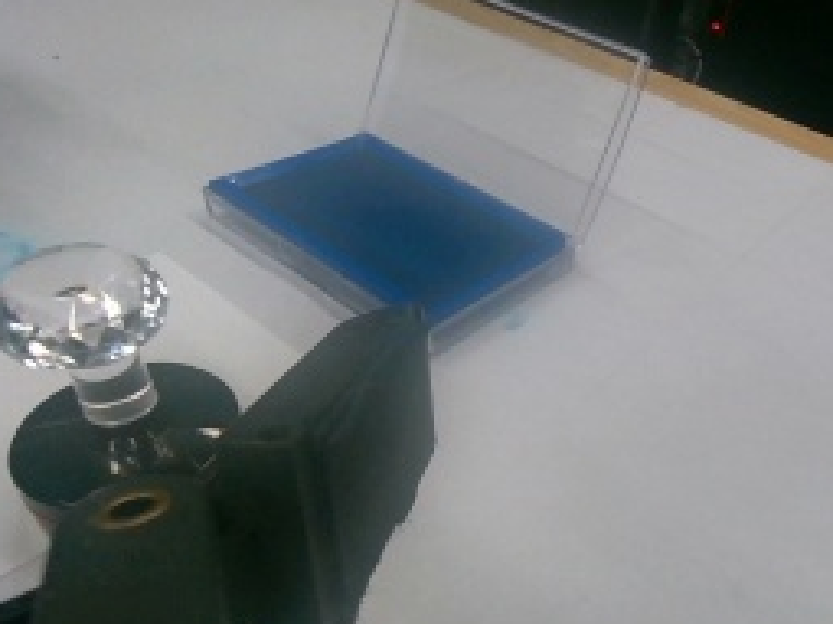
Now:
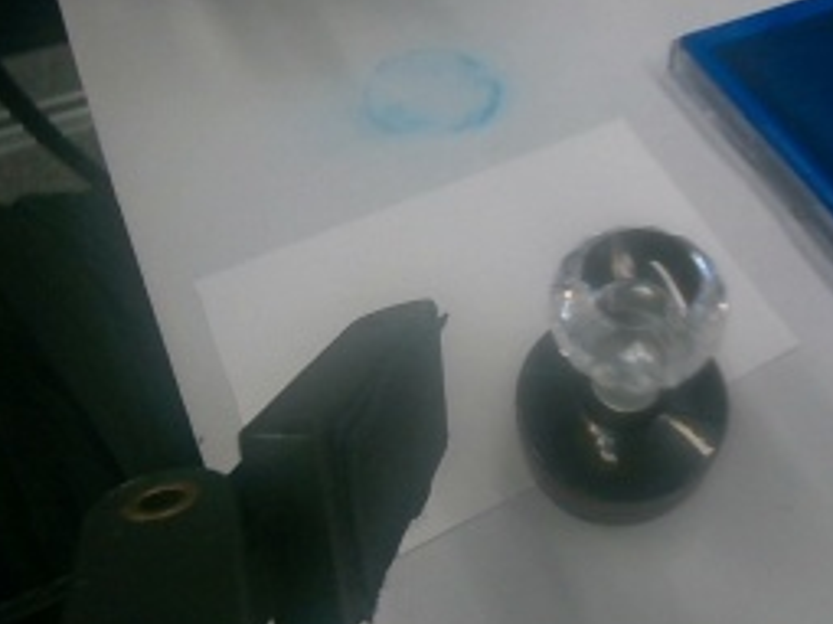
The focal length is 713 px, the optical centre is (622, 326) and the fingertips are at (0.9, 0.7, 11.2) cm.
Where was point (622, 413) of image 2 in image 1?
[121, 426]
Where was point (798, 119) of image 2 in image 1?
[320, 223]
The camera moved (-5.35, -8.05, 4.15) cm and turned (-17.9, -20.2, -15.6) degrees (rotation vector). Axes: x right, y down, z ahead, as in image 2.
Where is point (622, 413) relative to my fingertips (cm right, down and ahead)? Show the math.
Match in image 1: (121, 426)
Lens distortion: small
With the camera's turn undone = (121, 426) rotated by (17.9, 20.2, 15.6) degrees = (444, 114)
Disparity in y = 114 - 413 = -299 px
Pixels from centre = 114 - 326 = -212 px
Depth = (focal length × move down - pixels from centre × move ahead) / disparity = (713 × (-8.05) - (-212) × 4.15) / (-299) = (-5739.65 - (-879.8)) / (-299) = -4859.85 / (-299) = 16.3 cm
Right of the camera = (x - centre x) × depth / focal length = (622 - 622) × 16.3 / 713 = 0.0 cm
Down from the camera = (y - centre y) × depth / focal length = (413 - 326) × 16.3 / 713 = 2.0 cm
Offset = (right, down, depth) - fingertips = (0.0, 2.0, 16.3) - (0.9, 0.7, 11.2) = (-0.9, 1.3, 5.1) cm
Is that point where the fingertips would close? no
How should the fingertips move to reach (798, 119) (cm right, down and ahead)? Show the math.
Match in image 1: (320, 223)
Lens distortion: small
With the camera's turn undone = (320, 223) rotated by (17.9, 20.2, 15.6) degrees = (640, -54)
Disparity in y = -54 - 119 = -173 px
Pixels from centre = -54 - 326 = -380 px
Depth = (focal length × move down - pixels from centre × move ahead) / disparity = (713 × (-8.05) - (-380) × 4.15) / (-173) = (-5739.65 - (-1577)) / (-173) = -4162.65 / (-173) = 24.1 cm
Right of the camera = (x - centre x) × depth / focal length = (798 - 622) × 24.1 / 713 = 5.9 cm
Down from the camera = (y - centre y) × depth / focal length = (119 - 326) × 24.1 / 713 = -7.0 cm
Offset = (right, down, depth) - fingertips = (5.9, -7.0, 24.1) - (0.9, 0.7, 11.2) = (5.0, -7.7, 12.9) cm
Is that point where the fingertips would close? no
